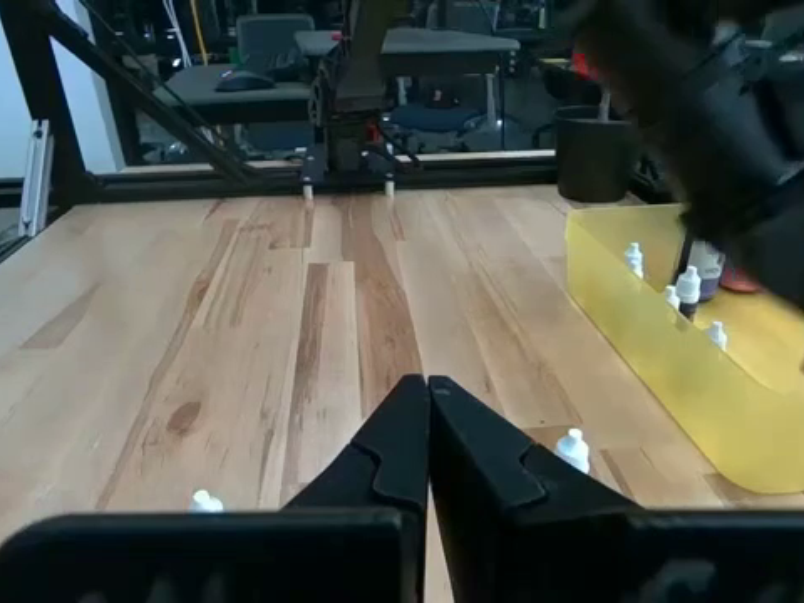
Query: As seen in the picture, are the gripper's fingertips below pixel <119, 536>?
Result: no
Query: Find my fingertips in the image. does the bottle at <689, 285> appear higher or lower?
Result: higher
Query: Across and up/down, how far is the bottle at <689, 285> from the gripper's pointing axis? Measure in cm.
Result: 22.1 right, 7.2 down
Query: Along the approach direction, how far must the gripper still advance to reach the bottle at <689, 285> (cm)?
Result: 28.5
